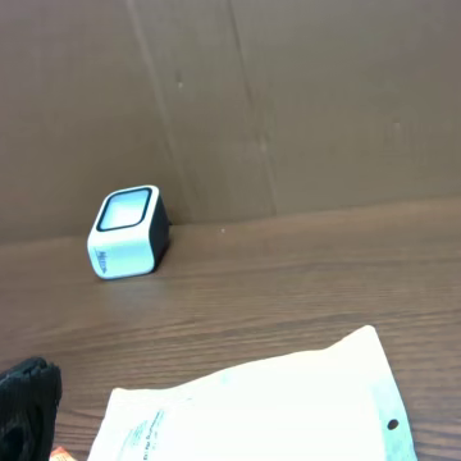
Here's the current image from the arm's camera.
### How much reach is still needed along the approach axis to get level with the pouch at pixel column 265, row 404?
139 millimeters.

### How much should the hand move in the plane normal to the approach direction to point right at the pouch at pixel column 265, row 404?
Left by 6 millimeters, down by 159 millimeters.

